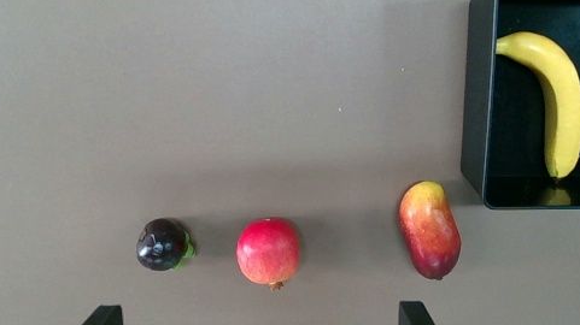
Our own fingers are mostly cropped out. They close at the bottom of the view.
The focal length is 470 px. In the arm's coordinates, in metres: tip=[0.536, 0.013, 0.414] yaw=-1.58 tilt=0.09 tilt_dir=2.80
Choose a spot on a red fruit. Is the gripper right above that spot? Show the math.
Red fruit: at (269, 247)
Where the gripper would land: (295, 128)
Offset right in the image ~ -0.030 m
Offset up in the image ~ -0.128 m
Image right, in the arm's axes = (cos(yaw), sin(yaw)) = (cos(-1.58), sin(-1.58)) = (-0.009, -1.000)
Image up, in the arm's axes = (-sin(yaw), cos(yaw)) = (1.000, -0.009)
Move = offset right * image right + offset up * image up = -0.030 * (-0.009, -1.000) + (-0.128) * (1.000, -0.009) = (-0.128, 0.031) m
Goal = tip + move = (0.536, 0.013) + (-0.128, 0.031) = (0.408, 0.044) m
Length of the move = sqrt((-0.128)**2 + 0.031**2) = 0.132 m
Lined up (within 0.02 m)? 0.132 >= 0.02, so no
